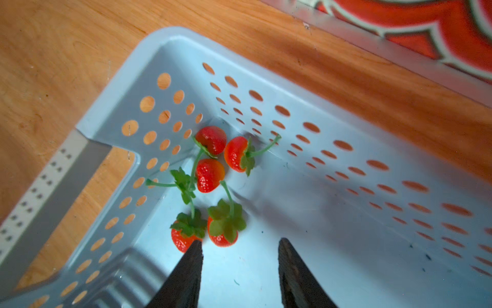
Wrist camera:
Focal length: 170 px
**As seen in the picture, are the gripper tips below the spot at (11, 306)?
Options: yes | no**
no

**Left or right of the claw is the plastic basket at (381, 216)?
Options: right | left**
right

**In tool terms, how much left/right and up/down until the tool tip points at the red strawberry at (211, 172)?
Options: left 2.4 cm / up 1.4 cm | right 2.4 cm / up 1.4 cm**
left 2.4 cm / up 1.4 cm

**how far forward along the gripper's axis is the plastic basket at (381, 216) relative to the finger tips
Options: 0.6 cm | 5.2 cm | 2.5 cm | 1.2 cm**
2.5 cm

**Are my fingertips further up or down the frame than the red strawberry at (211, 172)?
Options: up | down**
down

